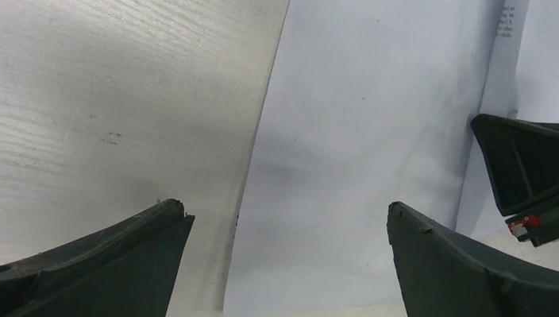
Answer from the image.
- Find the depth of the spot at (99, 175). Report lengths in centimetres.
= 17.0
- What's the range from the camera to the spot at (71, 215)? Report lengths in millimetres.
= 169
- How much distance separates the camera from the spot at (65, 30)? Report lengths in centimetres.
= 14.9
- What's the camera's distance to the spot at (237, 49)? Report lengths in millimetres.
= 179
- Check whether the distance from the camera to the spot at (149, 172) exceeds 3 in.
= yes
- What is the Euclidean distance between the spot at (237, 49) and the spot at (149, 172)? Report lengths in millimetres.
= 78
